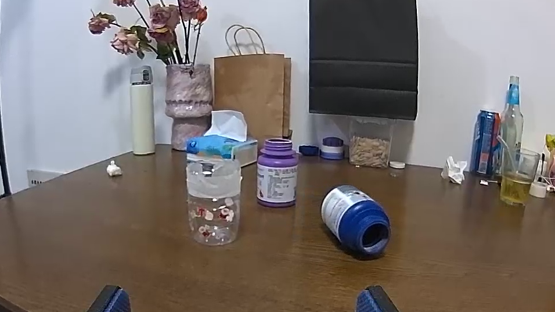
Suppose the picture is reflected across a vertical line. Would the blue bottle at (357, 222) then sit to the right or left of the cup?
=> left
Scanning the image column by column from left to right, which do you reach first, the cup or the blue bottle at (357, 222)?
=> the cup
